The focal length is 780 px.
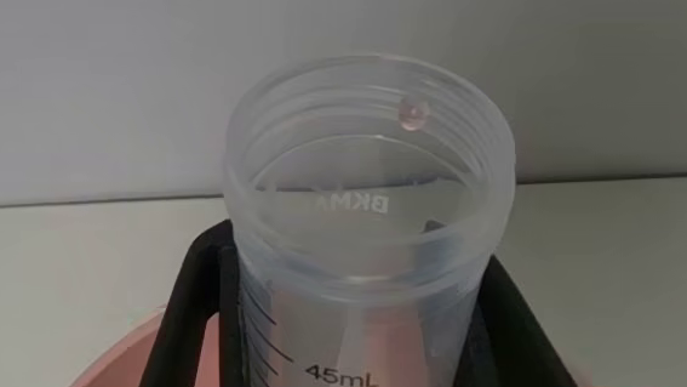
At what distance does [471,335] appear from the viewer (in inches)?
4.18

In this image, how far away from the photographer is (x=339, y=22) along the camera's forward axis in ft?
0.686

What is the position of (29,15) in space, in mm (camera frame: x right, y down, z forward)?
(-77, -43, 190)

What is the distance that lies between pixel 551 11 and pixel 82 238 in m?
0.165

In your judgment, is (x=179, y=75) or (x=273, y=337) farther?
(x=179, y=75)

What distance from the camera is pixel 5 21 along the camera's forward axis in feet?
0.626

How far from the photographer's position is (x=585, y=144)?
0.279 meters

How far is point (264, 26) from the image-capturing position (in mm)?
206

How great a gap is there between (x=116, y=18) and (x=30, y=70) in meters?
0.032

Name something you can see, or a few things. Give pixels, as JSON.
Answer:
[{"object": "clear graduated tube", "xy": [355, 363]}]

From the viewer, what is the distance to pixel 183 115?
235 mm

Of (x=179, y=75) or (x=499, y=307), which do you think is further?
(x=179, y=75)

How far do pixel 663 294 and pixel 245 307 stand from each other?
8.32 inches

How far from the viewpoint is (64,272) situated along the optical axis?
10.17 inches

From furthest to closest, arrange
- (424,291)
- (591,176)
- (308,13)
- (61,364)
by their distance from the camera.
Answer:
(591,176), (61,364), (308,13), (424,291)

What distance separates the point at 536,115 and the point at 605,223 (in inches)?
2.24

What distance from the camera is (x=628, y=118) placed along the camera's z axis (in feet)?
0.875

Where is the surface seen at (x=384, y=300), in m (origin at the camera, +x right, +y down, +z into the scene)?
(0.005, 0.013, 0.094)
